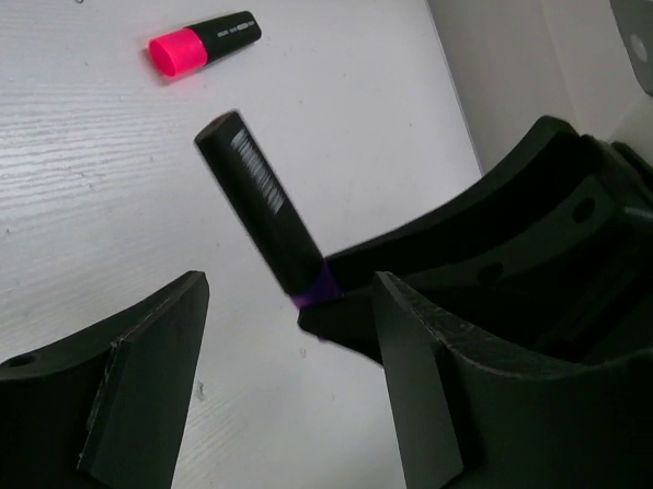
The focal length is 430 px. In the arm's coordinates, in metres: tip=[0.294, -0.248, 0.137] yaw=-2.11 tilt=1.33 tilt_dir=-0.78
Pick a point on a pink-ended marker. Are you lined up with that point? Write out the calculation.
Pink-ended marker: at (179, 51)
Spot straight below the gripper: (133, 317)
Gap right in the picture ≈ -0.004 m
Gap up in the picture ≈ 0.166 m
Picture right, in the arm's axes = (cos(yaw), sin(yaw)) = (cos(-2.11), sin(-2.11)) = (-0.513, -0.858)
Picture up, in the arm's axes = (-sin(yaw), cos(yaw)) = (0.858, -0.513)
Move = gap right × picture right + gap up × picture up = -0.004 × (-0.513, -0.858) + 0.166 × (0.858, -0.513) = (0.144, -0.082) m
New position = tip + move = (0.294, -0.248) + (0.144, -0.082) = (0.438, -0.330) m
Length of the move = √(0.144² + (-0.082)²) = 0.166 m
Lined up (within 0.02 m)? 0.166 ≥ 0.02, so no
